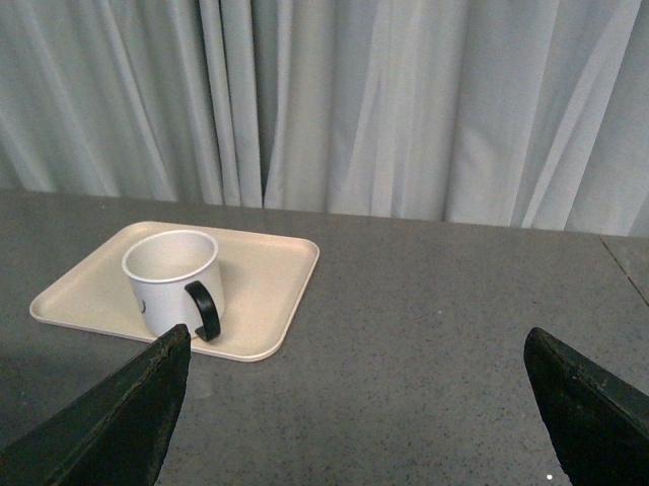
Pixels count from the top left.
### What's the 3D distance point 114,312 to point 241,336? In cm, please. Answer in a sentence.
A string stretched from point 114,312 to point 241,336 would measure 16.4 centimetres.

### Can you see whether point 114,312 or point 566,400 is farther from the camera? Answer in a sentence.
Out of point 114,312 and point 566,400, the one further from the camera is point 114,312.

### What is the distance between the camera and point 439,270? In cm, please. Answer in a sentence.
Measured from the camera, point 439,270 is 53.6 centimetres away.

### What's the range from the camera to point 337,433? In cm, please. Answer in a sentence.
The camera sees point 337,433 at a depth of 33.8 centimetres.

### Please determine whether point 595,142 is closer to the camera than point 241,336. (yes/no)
No

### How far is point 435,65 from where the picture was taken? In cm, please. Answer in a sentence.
Relative to the camera, point 435,65 sits at a depth of 53.7 centimetres.

